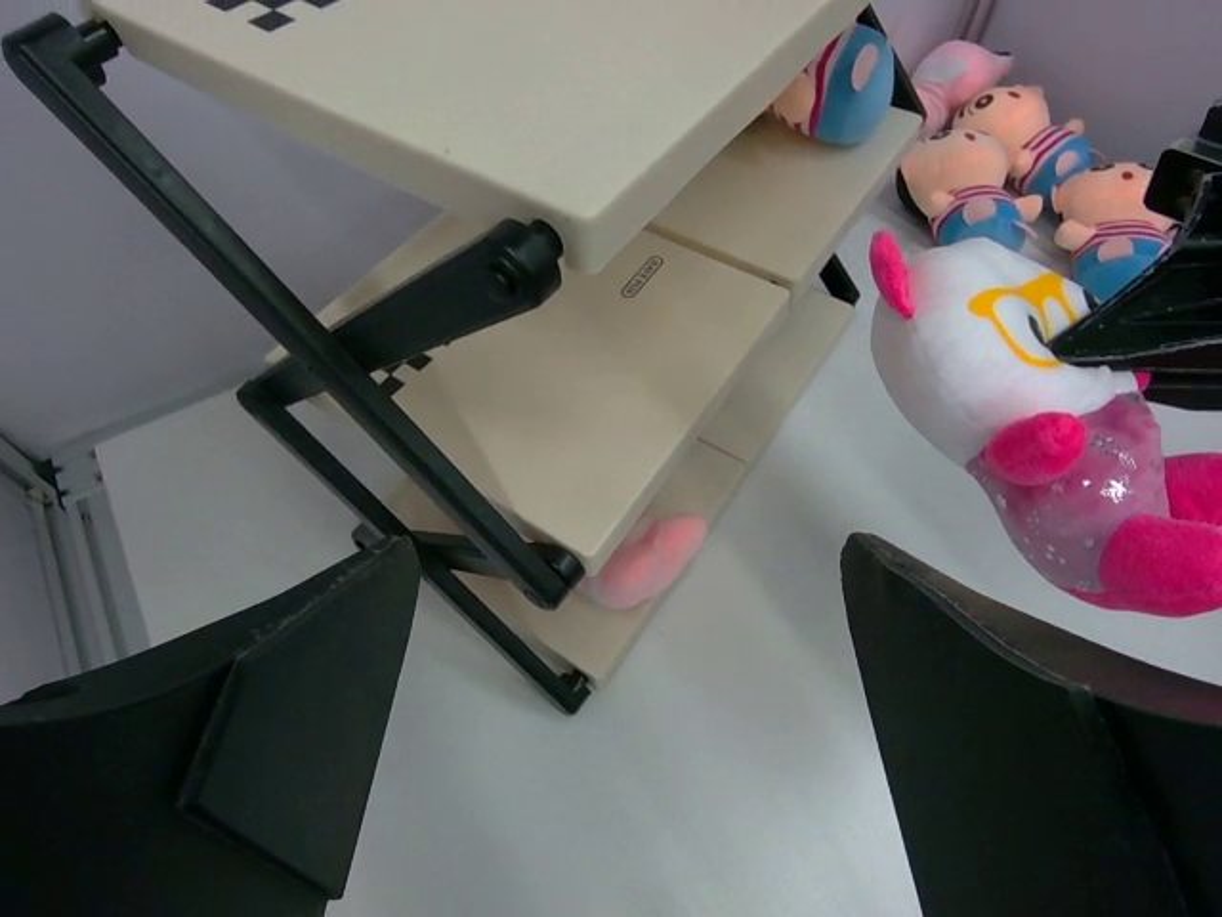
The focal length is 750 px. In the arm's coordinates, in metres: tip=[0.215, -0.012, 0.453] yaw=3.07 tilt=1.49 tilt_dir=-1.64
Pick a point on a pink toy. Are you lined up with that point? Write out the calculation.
Pink toy: at (1117, 524)
Where the gripper would land if it went straight down: (640, 858)
Offset right in the image: about 0.185 m
Offset up in the image: about 0.073 m
Image right, in the arm's axes = (cos(yaw), sin(yaw)) = (cos(3.07), sin(3.07)) = (-0.997, 0.072)
Image up, in the arm's axes = (-sin(yaw), cos(yaw)) = (-0.072, -0.997)
Move = offset right * image right + offset up * image up = 0.185 * (-0.997, 0.072) + 0.073 * (-0.072, -0.997) = (-0.190, -0.059) m
Goal = tip + move = (0.215, -0.012) + (-0.190, -0.059) = (0.025, -0.071) m
Length of the move = sqrt((-0.190)^2 + (-0.059)^2) = 0.199 m
Lined up (within 0.02 m)? 0.199 >= 0.02, so no
